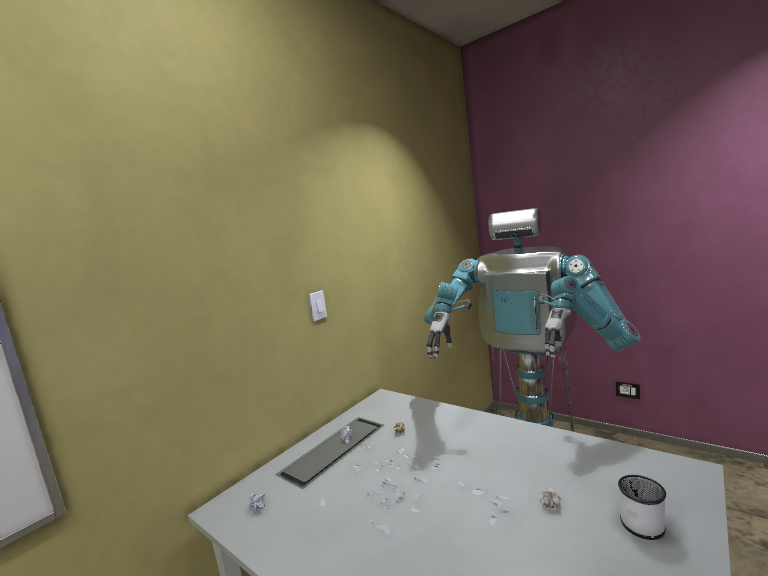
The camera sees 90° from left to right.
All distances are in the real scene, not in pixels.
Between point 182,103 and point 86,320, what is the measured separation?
0.731 m

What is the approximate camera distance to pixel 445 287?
145.7 cm

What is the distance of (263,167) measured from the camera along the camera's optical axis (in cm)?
147.7

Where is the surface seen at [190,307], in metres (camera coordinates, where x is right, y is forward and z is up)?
(-0.638, 1.268, -0.064)

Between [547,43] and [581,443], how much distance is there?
7.501 feet

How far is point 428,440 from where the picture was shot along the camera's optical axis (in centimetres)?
146.3

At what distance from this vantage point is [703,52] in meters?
1.927

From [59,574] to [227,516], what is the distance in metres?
0.413

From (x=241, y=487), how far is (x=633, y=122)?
2.632 meters

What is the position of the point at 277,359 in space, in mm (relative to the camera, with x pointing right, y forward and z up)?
(-423, 1529, -284)

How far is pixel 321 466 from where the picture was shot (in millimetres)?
1390

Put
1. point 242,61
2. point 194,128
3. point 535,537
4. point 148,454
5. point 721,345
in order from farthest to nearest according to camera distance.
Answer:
point 721,345
point 242,61
point 194,128
point 148,454
point 535,537

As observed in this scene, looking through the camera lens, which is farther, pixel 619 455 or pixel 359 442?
pixel 359 442

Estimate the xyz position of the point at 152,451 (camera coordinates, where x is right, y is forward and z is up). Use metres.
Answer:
(-0.711, 1.182, -0.502)

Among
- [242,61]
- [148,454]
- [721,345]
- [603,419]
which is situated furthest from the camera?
[603,419]

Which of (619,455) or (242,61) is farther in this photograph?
(242,61)

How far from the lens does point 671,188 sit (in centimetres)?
212.1

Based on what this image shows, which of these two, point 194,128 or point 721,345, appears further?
point 721,345

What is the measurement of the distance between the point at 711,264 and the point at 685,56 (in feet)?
3.576

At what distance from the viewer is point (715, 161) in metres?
1.987

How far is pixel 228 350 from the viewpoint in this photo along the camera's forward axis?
1.370m

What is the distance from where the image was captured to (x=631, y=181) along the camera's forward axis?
2228 millimetres

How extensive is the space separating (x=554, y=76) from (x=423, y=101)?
824 mm
